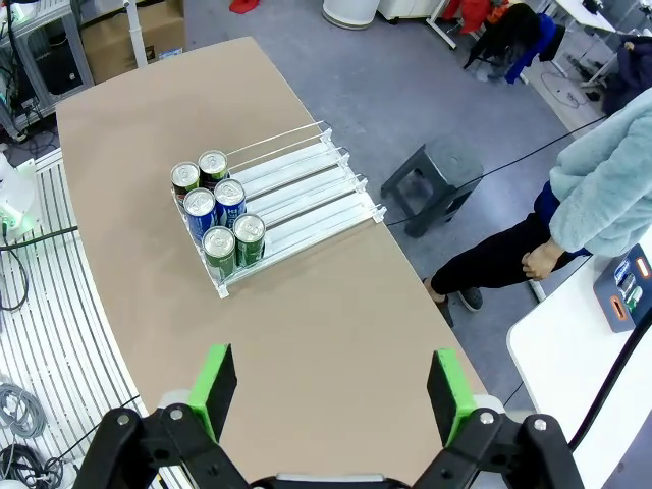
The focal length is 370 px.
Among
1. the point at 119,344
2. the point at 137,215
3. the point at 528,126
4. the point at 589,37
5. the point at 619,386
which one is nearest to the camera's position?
the point at 119,344

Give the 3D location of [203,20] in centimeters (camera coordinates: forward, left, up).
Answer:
(209.4, 84.7, 161.2)

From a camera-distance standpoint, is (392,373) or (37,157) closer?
(392,373)

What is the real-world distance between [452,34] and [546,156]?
128.2 centimetres

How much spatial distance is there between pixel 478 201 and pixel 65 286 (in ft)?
6.676

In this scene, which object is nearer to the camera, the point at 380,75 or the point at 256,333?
the point at 256,333

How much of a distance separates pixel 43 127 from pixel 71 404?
177.7 centimetres

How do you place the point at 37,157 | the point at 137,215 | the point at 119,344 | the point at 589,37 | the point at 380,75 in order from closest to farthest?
the point at 119,344 → the point at 137,215 → the point at 37,157 → the point at 380,75 → the point at 589,37

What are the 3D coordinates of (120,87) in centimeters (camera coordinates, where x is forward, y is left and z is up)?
(78.6, 53.4, 43.3)

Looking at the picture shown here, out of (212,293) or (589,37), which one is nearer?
(212,293)

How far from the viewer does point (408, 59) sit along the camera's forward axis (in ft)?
7.671

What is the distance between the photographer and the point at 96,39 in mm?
1445

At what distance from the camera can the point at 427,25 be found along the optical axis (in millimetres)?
2580

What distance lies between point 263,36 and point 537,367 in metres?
2.387

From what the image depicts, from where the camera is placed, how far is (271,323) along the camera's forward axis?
0.658 meters

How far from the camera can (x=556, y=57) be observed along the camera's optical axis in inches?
121.36

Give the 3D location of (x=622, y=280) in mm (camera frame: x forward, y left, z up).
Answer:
(822, -875, -81)

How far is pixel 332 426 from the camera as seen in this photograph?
0.611 metres

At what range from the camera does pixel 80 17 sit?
141.1 centimetres

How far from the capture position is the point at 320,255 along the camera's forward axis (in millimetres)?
724

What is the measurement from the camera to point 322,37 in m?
2.229

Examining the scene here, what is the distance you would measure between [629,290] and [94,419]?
1.416 meters

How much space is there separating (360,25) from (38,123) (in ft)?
7.300
